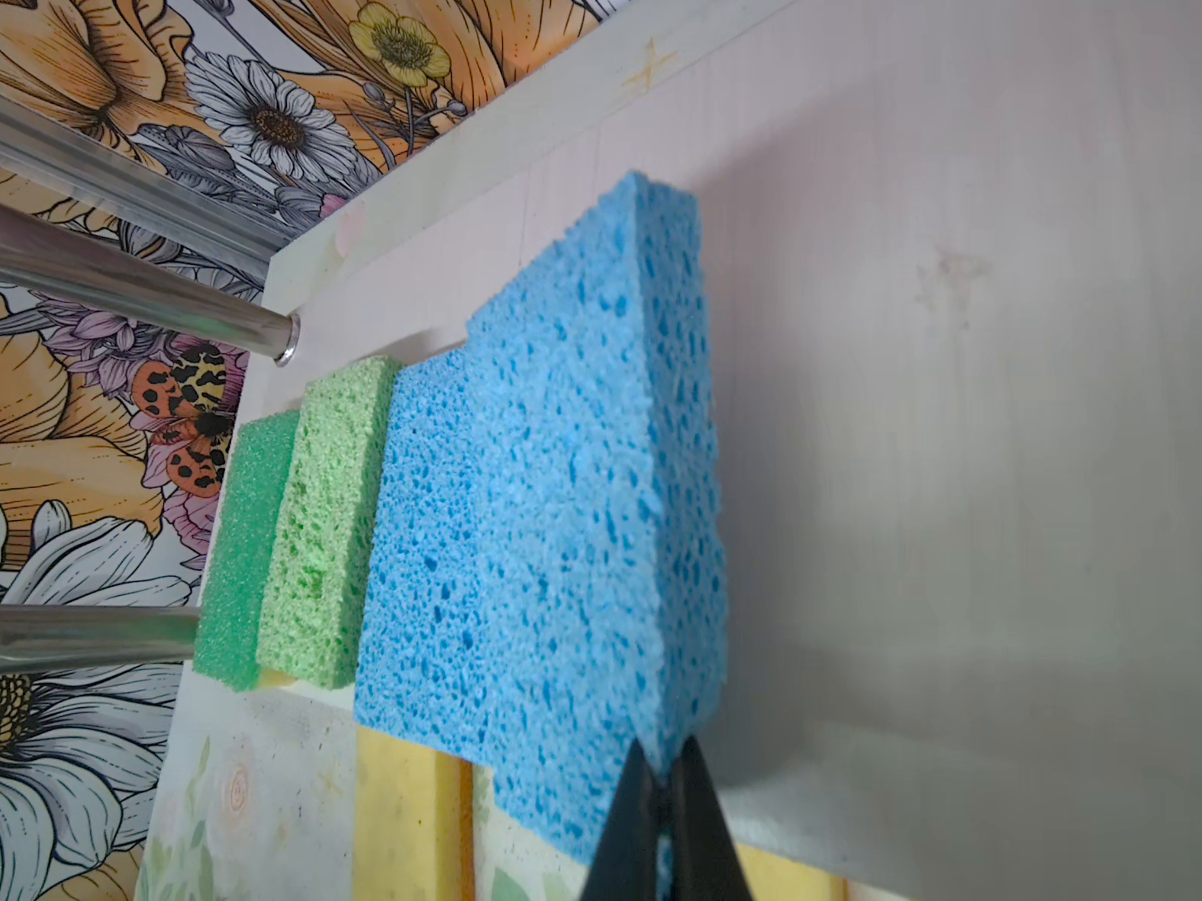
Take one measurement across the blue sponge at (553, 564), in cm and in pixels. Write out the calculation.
Physical span ≈ 12.2 cm
Edges: (522, 823), (598, 203)
Span in the image = √((598 - 522)² + (823 - 203)²) = 625 px
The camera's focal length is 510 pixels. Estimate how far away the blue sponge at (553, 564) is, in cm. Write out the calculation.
Distance = focal length × physical span / span in the image = 510 × 12.2 / 625 = 10.0 cm
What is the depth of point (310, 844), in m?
0.318
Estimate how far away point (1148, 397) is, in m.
0.085
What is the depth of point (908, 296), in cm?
11.0
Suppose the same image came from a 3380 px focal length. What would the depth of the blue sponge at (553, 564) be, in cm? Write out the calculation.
Distance = focal length × physical span / span in the image = 3380 × 12.2 / 625 = 66.0 cm
